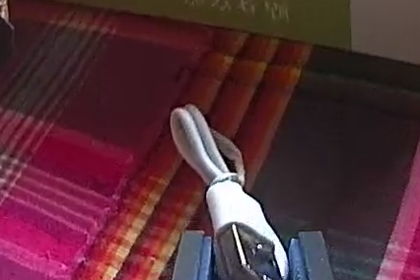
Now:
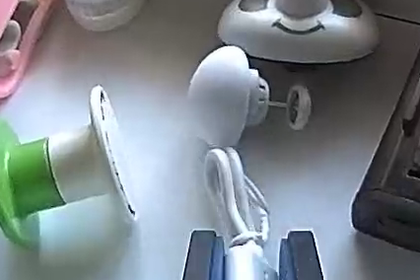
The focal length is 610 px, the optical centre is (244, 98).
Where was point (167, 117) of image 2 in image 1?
out of view
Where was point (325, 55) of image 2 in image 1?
out of view
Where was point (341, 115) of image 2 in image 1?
out of view
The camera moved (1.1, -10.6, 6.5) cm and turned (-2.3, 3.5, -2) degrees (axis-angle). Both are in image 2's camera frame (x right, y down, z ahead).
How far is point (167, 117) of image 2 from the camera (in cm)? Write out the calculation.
Match in image 1: out of view, so can't triangulate
Estimated depth ≈ 16.9 cm
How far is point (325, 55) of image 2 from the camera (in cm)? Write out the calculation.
Match in image 1: out of view, so can't triangulate
Estimated depth ≈ 15.5 cm
